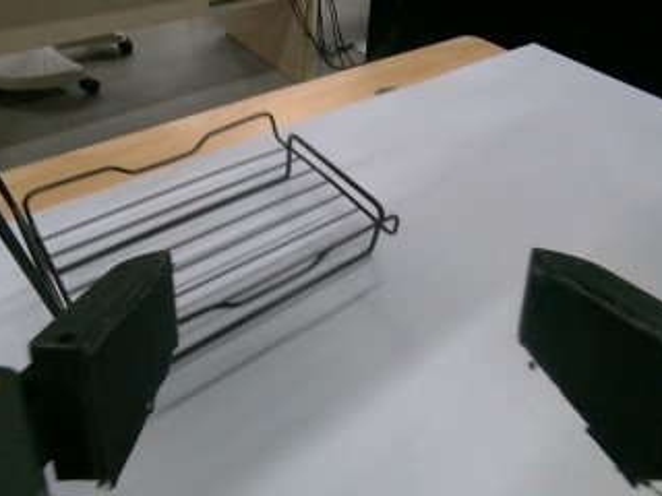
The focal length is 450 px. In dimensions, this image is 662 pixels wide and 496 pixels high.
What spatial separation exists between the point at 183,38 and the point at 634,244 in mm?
2073

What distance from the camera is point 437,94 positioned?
52.2 centimetres

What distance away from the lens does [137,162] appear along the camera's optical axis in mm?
413

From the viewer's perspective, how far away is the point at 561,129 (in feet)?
1.620

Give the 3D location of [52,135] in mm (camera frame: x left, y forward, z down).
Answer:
(910, 1401, -369)

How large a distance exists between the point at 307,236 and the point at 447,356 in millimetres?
132

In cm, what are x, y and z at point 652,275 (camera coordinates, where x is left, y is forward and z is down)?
(-24.0, 35.2, 2.1)

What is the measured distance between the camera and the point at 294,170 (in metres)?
0.397

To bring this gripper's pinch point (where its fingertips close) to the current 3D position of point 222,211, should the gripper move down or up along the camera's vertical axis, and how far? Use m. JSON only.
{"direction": "up", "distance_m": 0.036}

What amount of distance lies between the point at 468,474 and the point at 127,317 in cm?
21.9

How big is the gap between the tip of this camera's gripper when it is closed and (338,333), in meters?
0.178

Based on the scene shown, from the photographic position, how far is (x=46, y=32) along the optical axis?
3.706ft

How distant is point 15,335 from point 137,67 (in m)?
1.791

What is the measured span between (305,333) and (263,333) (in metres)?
0.026

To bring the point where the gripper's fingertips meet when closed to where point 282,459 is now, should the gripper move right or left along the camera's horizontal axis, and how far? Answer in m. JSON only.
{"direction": "left", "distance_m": 0.027}

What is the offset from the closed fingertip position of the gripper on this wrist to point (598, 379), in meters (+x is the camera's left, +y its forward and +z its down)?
(-0.043, -0.036, 0.015)

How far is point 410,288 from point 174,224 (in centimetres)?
18.2

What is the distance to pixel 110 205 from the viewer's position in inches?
13.59

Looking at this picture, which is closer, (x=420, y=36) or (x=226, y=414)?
(x=226, y=414)

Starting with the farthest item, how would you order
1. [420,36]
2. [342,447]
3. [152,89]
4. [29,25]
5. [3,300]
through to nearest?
1. [152,89]
2. [420,36]
3. [29,25]
4. [3,300]
5. [342,447]

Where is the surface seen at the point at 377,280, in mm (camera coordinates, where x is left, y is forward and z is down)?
(-32, 320, 23)

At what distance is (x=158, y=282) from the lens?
0.269 feet

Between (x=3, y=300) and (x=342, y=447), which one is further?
(x=3, y=300)

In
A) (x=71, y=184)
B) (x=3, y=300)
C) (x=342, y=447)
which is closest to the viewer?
(x=342, y=447)

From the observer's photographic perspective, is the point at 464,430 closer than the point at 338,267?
Yes

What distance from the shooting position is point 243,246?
32.8 cm

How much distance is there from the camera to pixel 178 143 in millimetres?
439
